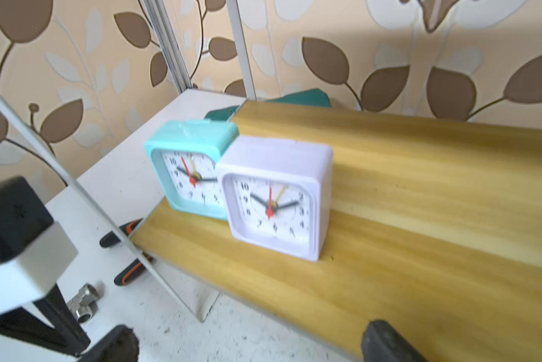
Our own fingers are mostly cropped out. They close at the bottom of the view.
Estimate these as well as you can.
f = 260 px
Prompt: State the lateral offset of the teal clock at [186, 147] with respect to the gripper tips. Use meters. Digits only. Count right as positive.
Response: -0.039

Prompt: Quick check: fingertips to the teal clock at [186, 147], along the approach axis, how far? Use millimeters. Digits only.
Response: 96

